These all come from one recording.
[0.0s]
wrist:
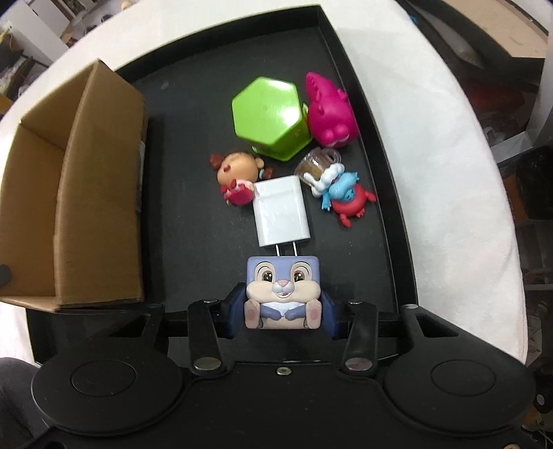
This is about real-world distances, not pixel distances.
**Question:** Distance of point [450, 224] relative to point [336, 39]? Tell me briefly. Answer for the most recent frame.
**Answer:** Somewhere around 18.3 cm.

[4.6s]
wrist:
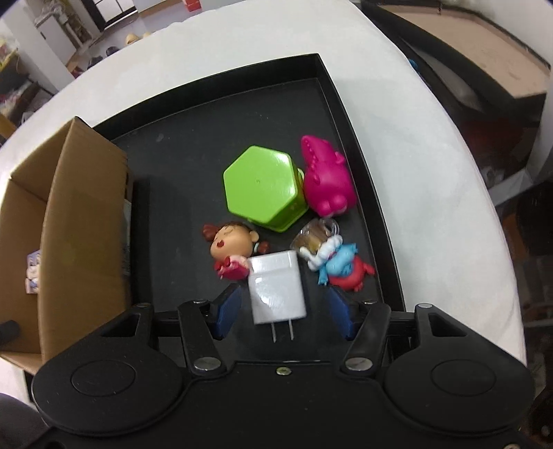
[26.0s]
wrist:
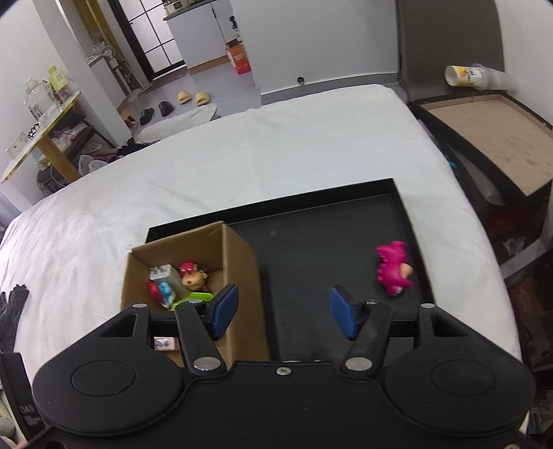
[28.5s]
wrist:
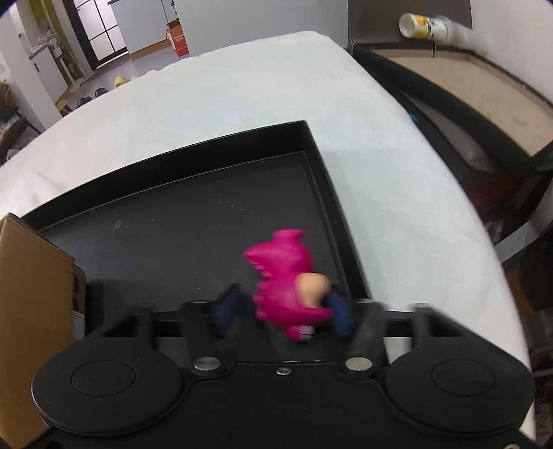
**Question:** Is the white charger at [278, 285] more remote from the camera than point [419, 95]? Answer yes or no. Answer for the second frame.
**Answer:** no

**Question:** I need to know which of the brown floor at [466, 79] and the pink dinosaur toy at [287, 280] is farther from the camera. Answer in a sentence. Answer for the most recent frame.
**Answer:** The brown floor is deeper.

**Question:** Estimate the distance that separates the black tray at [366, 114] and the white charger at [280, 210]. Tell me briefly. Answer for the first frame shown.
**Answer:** Looks like 9.5 cm.

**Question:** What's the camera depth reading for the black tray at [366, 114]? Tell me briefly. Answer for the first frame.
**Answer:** 16.8 cm, roughly.

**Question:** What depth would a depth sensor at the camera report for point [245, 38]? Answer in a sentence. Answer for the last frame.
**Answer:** Its depth is about 108.6 cm.

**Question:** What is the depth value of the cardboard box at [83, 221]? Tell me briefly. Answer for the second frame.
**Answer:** 14.1 cm from the camera.

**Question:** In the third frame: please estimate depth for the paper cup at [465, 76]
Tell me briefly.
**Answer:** Estimated at 45.9 cm.

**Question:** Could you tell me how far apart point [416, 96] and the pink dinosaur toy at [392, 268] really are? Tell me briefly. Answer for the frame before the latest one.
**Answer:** Straight line: 53.6 cm.

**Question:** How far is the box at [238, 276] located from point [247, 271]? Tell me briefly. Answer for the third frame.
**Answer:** About 2.5 cm, straight-line.

